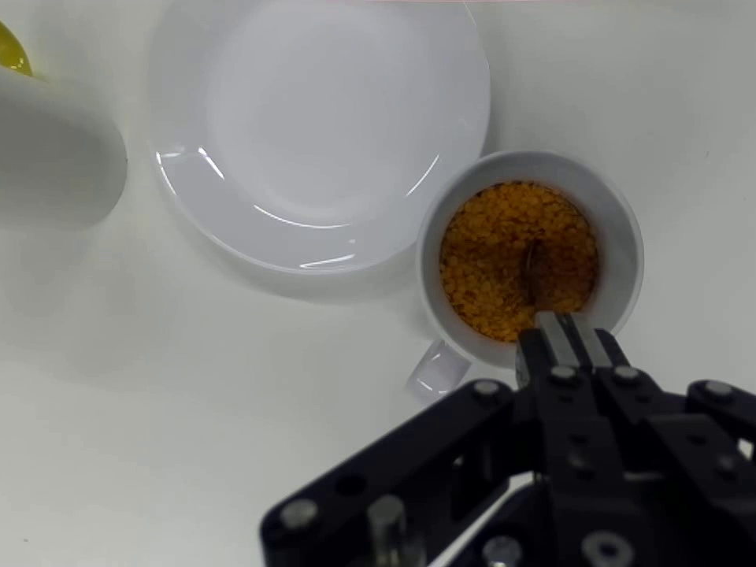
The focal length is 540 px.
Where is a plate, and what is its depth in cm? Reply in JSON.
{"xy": [319, 110], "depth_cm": 30.4}
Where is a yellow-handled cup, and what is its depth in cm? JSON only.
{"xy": [39, 150], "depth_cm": 25.0}
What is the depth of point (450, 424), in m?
0.104
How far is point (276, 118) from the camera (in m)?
0.305
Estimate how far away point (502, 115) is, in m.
0.303
